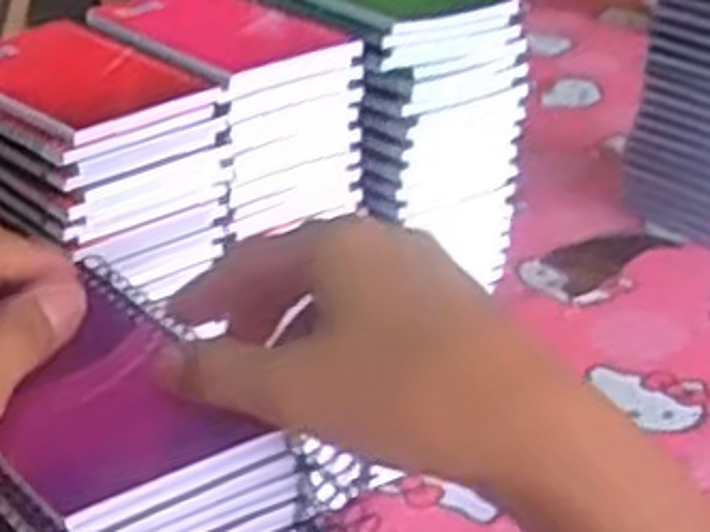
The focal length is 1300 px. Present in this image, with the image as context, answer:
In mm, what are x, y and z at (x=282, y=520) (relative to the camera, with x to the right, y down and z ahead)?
(-22, 76, 387)

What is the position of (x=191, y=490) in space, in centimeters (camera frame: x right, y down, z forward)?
(-4.7, 6.5, 36.8)

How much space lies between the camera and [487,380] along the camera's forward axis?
342 mm

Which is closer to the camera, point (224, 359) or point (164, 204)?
point (224, 359)

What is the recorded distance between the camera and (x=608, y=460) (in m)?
0.337

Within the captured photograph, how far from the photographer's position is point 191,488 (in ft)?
1.208

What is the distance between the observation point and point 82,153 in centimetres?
54.9

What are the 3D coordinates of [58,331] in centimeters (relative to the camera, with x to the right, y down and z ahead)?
(-9.5, 2.1, 41.0)

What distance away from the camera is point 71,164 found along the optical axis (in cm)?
54.6

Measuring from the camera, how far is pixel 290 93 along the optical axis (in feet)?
2.092

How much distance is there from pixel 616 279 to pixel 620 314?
0.052m

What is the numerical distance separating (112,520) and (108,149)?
0.242 meters

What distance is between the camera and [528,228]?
3.710 ft

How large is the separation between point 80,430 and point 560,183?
0.839m

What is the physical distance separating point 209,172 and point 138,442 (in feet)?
0.705

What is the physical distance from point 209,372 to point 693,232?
0.782m

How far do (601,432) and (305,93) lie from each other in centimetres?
34.3

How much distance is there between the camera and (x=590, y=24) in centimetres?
159.9

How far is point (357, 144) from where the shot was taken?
68.0cm
